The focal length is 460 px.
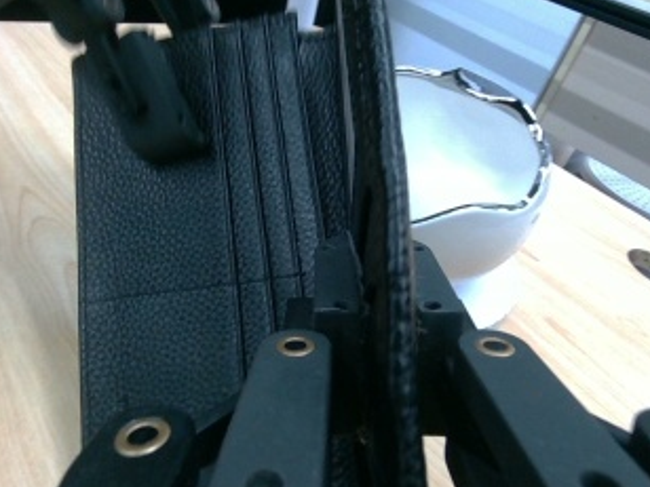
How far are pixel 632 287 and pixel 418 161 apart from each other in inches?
9.17

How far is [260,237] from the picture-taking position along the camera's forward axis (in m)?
0.151

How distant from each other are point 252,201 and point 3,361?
5.23 inches

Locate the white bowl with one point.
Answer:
(473,159)

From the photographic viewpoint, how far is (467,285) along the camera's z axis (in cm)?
27.8

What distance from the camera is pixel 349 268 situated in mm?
96

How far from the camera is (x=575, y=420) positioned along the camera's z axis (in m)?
0.056

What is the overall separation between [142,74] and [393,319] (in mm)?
103

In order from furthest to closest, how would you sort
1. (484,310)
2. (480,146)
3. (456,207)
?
(484,310) > (480,146) > (456,207)

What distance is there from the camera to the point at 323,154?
16.0 cm

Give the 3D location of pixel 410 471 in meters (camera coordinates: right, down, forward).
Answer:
(0.012, 0.033, 0.066)

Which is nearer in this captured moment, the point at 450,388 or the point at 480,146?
the point at 450,388

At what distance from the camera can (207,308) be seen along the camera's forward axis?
0.144 meters

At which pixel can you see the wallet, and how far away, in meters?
(178, 254), 0.149 meters

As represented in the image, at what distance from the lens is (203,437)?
0.062 m

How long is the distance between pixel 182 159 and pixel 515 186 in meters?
0.154

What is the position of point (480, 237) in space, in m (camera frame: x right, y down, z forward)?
(0.071, -0.003, 0.209)

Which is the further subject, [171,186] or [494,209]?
[494,209]

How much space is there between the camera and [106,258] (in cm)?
14.7
